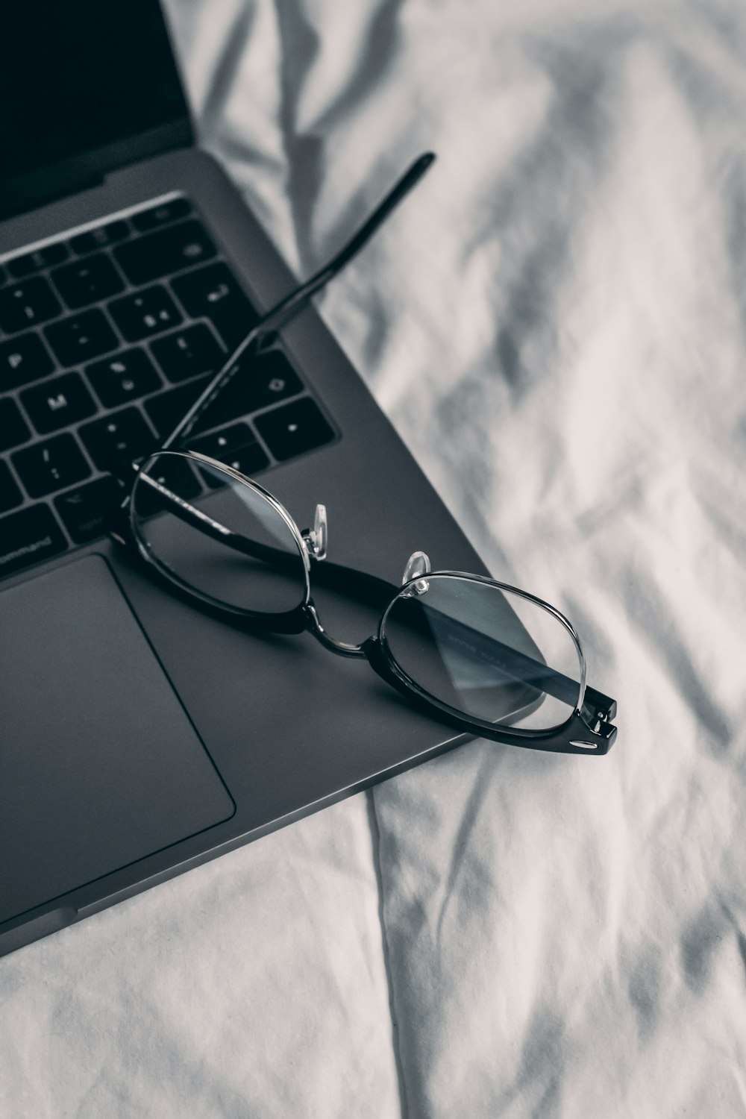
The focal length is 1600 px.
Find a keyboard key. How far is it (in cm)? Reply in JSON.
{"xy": [165, 252], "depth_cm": 43.0}
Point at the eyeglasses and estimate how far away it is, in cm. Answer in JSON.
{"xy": [419, 619], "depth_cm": 37.7}
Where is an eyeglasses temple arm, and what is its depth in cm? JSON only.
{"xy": [298, 298], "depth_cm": 42.6}
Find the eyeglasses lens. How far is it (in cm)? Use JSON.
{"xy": [484, 653], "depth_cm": 38.0}
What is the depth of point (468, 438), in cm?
42.4
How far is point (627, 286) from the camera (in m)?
0.431
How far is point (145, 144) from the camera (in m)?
0.445
